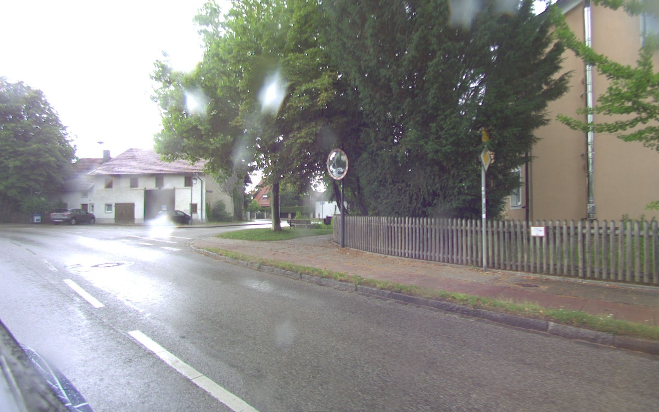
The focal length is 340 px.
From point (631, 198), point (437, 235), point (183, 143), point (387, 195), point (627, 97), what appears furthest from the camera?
point (183, 143)

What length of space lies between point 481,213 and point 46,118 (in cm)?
4753

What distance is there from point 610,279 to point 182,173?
35.6 m

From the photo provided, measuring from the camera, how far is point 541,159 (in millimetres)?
11393

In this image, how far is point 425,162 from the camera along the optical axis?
797 centimetres

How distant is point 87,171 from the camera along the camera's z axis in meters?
41.4

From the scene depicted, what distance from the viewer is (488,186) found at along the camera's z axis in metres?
7.93

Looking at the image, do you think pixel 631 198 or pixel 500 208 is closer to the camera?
pixel 500 208

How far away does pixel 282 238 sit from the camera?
16.2 m

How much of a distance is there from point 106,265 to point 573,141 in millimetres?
14570

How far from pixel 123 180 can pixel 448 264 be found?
127ft

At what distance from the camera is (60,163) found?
120ft

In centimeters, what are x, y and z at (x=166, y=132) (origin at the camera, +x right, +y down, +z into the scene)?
(-665, -296, 1440)

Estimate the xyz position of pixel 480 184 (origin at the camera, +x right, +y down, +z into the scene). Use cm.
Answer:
(340, -42, 747)

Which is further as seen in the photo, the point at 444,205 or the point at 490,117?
the point at 444,205

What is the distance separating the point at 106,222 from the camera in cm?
3756

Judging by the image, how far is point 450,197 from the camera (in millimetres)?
8029

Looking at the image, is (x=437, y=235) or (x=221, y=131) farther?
(x=221, y=131)

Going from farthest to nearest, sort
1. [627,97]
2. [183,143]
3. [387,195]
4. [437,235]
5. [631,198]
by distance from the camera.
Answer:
[183,143], [631,198], [387,195], [437,235], [627,97]

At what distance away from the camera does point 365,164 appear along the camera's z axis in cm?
960

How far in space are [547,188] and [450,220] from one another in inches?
225

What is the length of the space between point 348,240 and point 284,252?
81.1 inches

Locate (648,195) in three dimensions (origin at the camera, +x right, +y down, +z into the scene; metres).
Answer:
(9.99, -0.28, 10.55)
